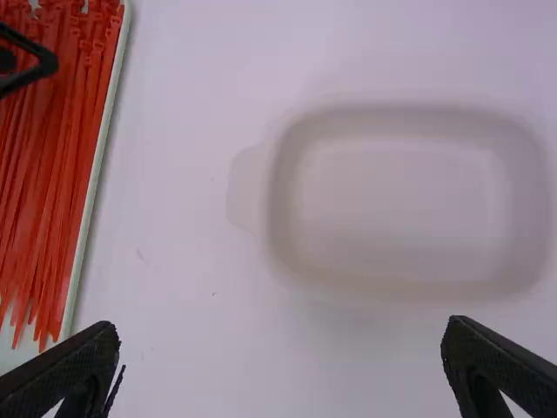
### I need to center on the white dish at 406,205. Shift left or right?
right

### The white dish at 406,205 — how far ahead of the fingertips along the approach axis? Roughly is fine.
about 168 millimeters

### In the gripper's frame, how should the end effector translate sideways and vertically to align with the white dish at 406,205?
95 millimeters to the right, then 36 millimeters down

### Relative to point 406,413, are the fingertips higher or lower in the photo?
higher

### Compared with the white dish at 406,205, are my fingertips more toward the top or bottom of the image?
bottom

